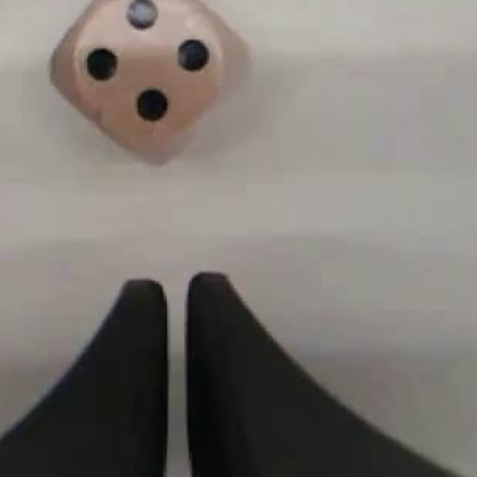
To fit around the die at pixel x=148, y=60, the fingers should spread 28 millimeters.
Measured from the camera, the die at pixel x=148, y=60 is 135 millimeters away.
